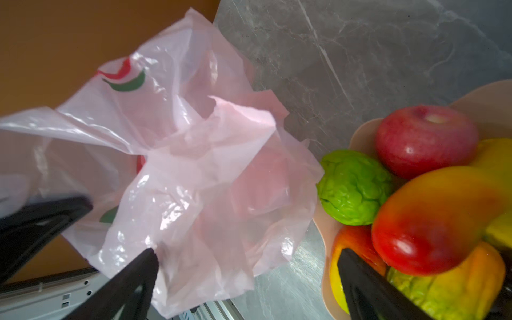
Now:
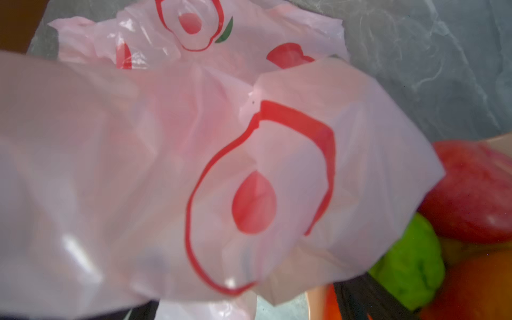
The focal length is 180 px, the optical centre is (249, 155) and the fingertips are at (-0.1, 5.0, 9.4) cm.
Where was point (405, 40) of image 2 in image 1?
[412, 38]
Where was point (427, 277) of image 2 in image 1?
[361, 190]
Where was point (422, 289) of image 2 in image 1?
[360, 198]
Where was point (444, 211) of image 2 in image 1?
[386, 153]
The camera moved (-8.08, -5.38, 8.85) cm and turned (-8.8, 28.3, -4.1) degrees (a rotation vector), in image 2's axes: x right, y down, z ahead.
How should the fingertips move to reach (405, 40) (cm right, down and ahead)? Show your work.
In image 1: (412, 38)
Lens distortion: small
Without the rotation = (412, 38) rotated by (8.8, -28.3, 4.1) degrees = (308, 40)
Parallax in x = 308 − 405 = -97 px
Pixels from centre = 308 − 249 = 59 px
Depth = (focal length × move right − pixels from centre × move ahead) ÷ parallax = (180 × (-8.08) − 59 × 8.85) ÷ (-97) = (-1454.4 − 522.15) ÷ (-97) = -1976.55 ÷ (-97) = 20.4 cm
Right of the camera ≈ 17.8 cm
Down from the camera ≈ -12.2 cm
From the fingertips = (right, down, depth) − fingertips = (17.8, -12.2, 20.4) − (-0.1, 5.0, 9.4) = (17.9, -17.2, 11.0) cm
Between the fingers? no
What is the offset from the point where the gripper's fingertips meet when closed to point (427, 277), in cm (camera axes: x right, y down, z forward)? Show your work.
In image 1: (361, 190)
Lens distortion: small
Without the rotation = (361, 190) rotated by (8.8, -28.3, 4.1) degrees = (258, 162)
Parallax in x = 258 − 427 = -169 px
Pixels from centre = 258 − 249 = 9 px
Depth = (focal length × move right − pixels from centre × move ahead) ÷ parallax = (180 × (-8.08) − 9 × 8.85) ÷ (-169) = (-1454.4 − 79.65) ÷ (-169) = -1534.05 ÷ (-169) = 9.1 cm
Right of the camera ≈ 8.9 cm
Down from the camera ≈ 5.8 cm
From the fingertips = (right, down, depth) − fingertips = (8.9, 5.8, 9.1) − (-0.1, 5.0, 9.4) = (9.0, 0.8, -0.3) cm
Between the fingers? no
